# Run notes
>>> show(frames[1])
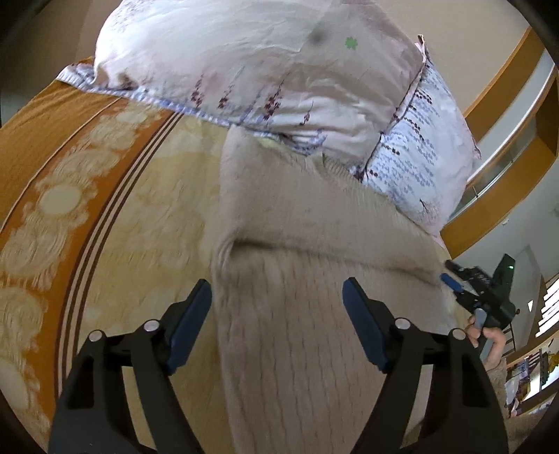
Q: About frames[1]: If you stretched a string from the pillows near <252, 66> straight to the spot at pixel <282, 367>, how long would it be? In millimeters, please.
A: 306 mm
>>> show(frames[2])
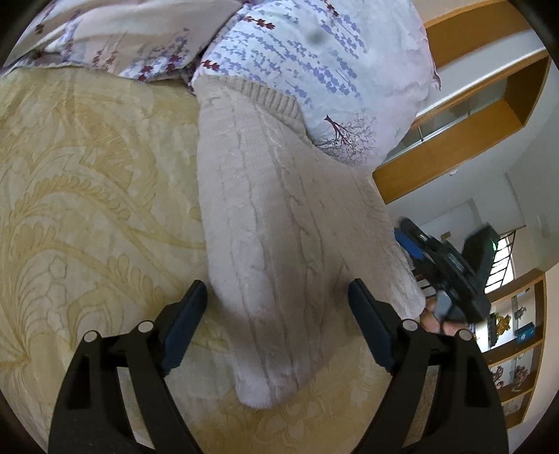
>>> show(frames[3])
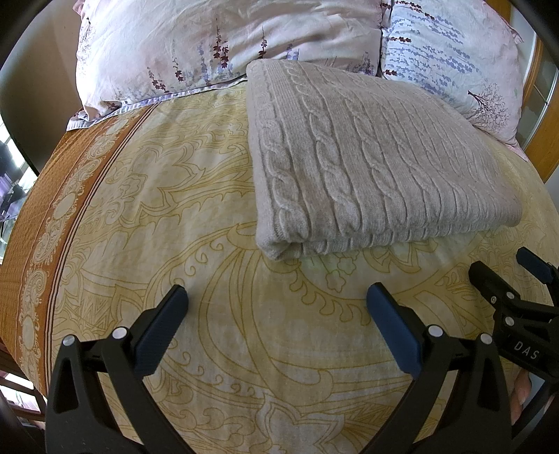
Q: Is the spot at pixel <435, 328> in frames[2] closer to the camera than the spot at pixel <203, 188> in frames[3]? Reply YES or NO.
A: NO
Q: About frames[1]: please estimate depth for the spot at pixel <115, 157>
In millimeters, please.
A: 156 mm
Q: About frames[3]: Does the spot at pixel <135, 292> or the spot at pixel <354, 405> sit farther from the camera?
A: the spot at pixel <135, 292>
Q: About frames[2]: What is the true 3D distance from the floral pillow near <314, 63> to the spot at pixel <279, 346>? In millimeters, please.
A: 253 mm
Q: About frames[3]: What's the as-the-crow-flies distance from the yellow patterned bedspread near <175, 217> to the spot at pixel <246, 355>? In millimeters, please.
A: 103 mm
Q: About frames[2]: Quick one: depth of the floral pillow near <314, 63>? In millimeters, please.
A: 179 mm
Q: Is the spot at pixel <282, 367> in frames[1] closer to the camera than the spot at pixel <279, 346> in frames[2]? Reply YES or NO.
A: NO
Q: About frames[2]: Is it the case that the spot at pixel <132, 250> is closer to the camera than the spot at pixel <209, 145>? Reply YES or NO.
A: YES
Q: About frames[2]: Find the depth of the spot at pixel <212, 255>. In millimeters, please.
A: 117 mm
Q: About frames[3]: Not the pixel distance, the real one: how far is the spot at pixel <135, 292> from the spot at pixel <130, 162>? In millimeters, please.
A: 143 mm
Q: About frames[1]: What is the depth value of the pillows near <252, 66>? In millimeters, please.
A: 209 mm
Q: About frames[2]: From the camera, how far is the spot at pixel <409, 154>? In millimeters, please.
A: 1437 mm
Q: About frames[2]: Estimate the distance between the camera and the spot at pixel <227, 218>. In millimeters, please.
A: 115 mm
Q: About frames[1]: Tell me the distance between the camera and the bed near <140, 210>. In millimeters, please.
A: 145 mm
